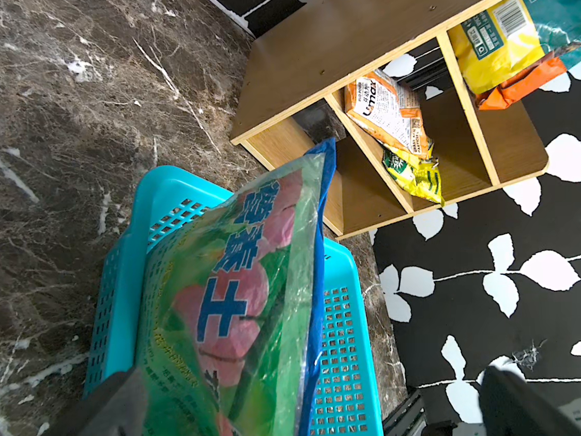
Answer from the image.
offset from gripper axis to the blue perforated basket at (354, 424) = 0.050 metres right / 0.348 metres down
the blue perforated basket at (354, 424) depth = 0.429 metres
